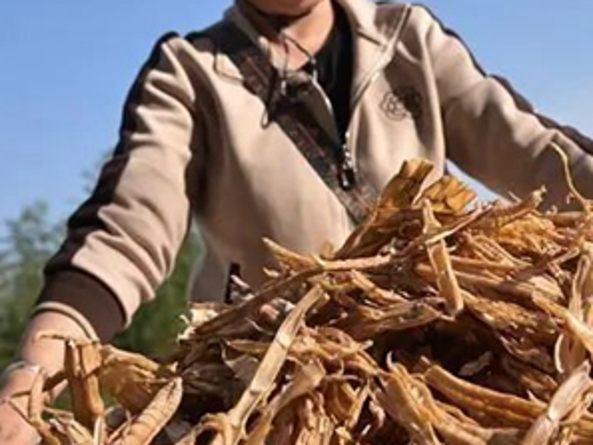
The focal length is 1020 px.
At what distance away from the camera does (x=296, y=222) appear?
1671 mm

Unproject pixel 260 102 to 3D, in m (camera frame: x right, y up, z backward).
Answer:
(-0.06, 0.20, -1.71)

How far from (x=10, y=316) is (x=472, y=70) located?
216 inches

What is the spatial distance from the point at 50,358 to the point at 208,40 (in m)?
0.78

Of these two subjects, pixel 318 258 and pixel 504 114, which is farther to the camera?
pixel 504 114

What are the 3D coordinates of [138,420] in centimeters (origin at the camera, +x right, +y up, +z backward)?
(-9, -12, -61)

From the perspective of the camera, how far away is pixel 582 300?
64 cm

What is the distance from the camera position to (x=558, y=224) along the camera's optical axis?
0.79 metres

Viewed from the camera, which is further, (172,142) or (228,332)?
(172,142)

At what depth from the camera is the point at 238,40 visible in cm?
176

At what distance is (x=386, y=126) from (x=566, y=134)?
0.99 ft

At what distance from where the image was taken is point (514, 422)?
588 mm

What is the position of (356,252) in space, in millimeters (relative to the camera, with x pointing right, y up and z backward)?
(45, -22, -764)

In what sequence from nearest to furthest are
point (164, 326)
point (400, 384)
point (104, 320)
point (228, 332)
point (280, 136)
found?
point (400, 384) < point (228, 332) < point (104, 320) < point (280, 136) < point (164, 326)

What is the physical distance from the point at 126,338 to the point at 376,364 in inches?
233

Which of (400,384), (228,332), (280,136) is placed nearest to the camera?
(400,384)

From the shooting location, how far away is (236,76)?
172 centimetres

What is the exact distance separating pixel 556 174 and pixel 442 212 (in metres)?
0.94

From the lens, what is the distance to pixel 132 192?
1.58m

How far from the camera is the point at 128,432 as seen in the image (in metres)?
0.60

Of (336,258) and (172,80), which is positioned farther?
(172,80)

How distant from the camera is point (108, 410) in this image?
0.77m

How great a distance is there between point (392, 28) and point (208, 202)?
451 mm
